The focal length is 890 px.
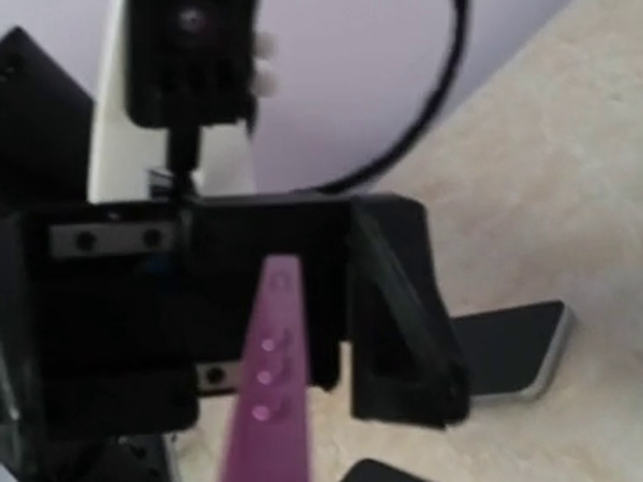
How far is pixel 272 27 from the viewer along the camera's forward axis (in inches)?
32.48

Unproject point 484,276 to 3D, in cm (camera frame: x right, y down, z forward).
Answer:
(11.3, 2.5, 62.1)

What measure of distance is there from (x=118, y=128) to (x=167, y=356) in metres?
0.087

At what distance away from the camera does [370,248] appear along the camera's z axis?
249mm

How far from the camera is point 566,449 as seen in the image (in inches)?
17.89

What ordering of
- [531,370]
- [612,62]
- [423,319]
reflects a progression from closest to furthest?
[423,319], [531,370], [612,62]

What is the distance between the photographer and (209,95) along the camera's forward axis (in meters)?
0.243

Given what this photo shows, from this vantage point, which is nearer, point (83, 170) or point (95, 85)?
point (83, 170)

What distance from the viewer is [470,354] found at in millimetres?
550

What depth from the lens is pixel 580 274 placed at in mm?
550

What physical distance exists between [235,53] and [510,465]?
0.317 m

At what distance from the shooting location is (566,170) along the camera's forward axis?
64.3cm

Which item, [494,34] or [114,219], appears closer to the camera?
[114,219]

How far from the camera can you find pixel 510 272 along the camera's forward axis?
0.603 m

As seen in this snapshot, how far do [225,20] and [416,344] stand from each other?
9.8 centimetres

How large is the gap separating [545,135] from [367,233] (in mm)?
484

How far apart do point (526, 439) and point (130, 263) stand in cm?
29.5

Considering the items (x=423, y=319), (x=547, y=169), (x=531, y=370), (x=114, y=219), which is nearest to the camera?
(x=423, y=319)

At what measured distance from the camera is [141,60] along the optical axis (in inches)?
9.13

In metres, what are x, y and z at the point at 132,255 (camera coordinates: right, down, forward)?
(-0.055, 0.004, 0.259)

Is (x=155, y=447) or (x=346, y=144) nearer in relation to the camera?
(x=155, y=447)

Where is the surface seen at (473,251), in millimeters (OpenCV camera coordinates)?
(111, 8, 653)
